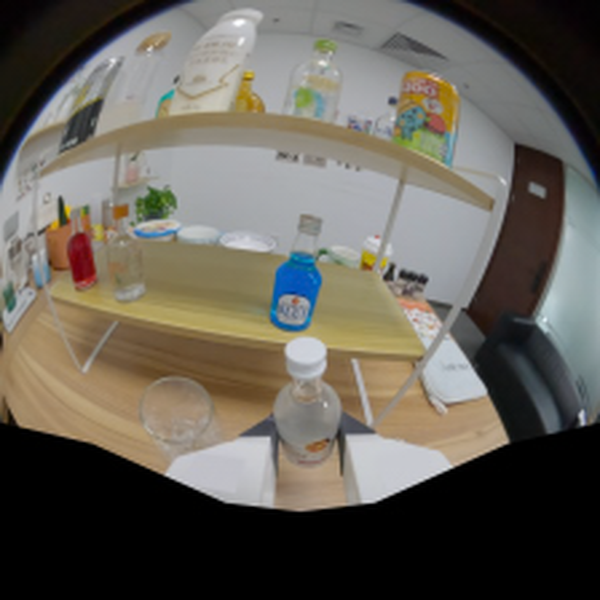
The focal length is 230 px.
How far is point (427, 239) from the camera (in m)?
2.038
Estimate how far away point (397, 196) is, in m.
0.308
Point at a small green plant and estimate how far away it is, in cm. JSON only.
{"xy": [156, 202], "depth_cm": 111.3}
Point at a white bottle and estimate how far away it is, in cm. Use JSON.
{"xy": [306, 413], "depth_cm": 9.7}
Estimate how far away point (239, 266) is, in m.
0.301
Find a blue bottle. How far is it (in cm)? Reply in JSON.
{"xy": [295, 287], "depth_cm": 18.6}
